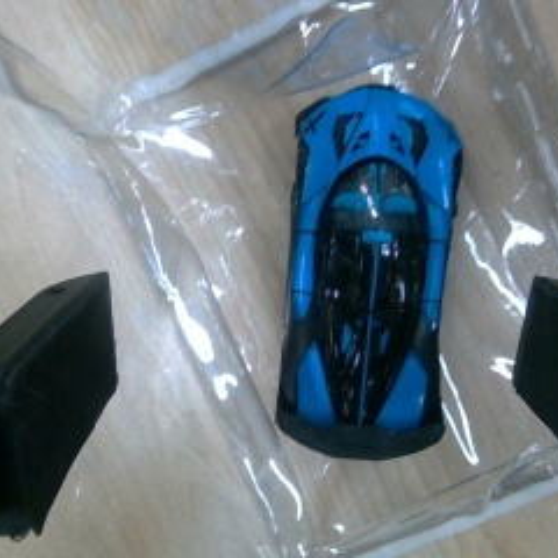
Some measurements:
[request] If the camera had to face away from the car, which way would it rotate, right or left?
[reply] left
[request] Would turning the camera right swing it away from or toward the car?
[reply] toward
